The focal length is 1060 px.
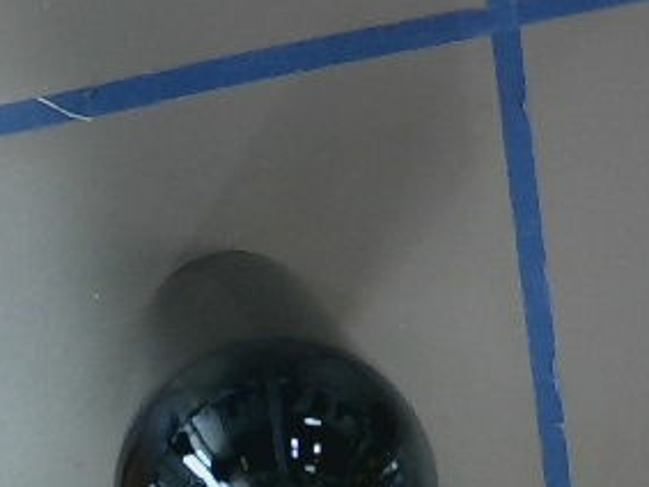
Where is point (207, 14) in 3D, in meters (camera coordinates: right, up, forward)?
(-0.039, 0.076, 0.364)

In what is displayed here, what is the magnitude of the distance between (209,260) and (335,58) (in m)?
0.081

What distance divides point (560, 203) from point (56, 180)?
177 mm

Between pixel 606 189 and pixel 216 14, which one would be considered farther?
pixel 606 189

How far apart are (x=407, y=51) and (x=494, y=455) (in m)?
0.151

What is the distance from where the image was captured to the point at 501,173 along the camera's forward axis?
0.386m

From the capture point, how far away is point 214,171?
1.219 ft

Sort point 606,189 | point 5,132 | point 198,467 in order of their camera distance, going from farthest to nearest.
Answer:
1. point 606,189
2. point 5,132
3. point 198,467

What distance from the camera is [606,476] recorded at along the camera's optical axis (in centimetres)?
40.9

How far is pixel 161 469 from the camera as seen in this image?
8.65 inches

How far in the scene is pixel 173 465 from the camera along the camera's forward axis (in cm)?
21.9

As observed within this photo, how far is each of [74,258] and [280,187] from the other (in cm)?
7.6

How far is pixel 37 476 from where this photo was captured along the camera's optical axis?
0.378 meters

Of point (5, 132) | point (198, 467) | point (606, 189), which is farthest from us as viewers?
point (606, 189)

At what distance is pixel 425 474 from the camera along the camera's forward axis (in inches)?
9.14

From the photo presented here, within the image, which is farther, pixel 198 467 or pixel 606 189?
pixel 606 189

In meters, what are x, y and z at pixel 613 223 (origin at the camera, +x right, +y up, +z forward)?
(0.102, 0.006, 0.395)

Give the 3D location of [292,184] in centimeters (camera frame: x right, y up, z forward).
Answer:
(-1.1, 2.0, 37.6)

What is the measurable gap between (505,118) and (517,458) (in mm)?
125

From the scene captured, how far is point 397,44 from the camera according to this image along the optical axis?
0.375 meters

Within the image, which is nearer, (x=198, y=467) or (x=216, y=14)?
(x=198, y=467)

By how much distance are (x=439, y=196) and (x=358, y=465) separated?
7.23 inches

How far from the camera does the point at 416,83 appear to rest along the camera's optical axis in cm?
37.7
